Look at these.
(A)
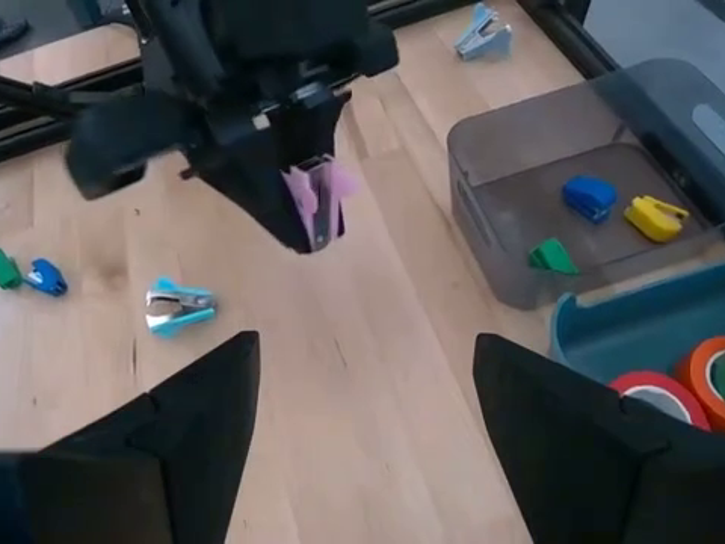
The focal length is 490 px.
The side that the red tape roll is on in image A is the right.
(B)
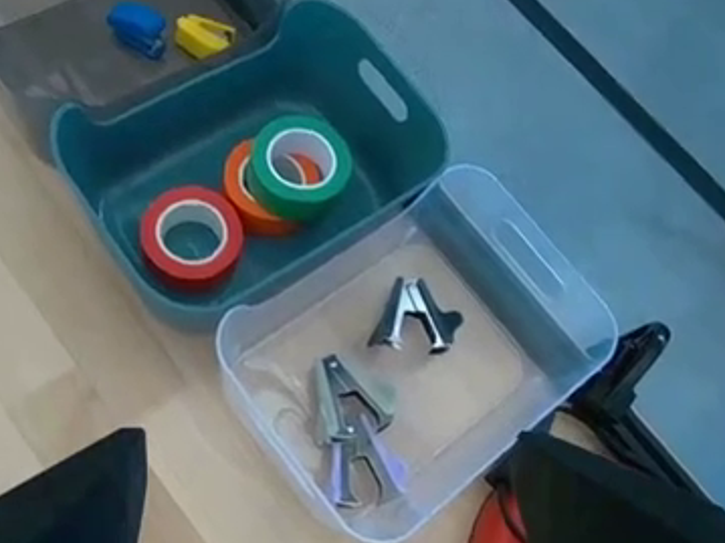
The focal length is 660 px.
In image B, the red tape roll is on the left.
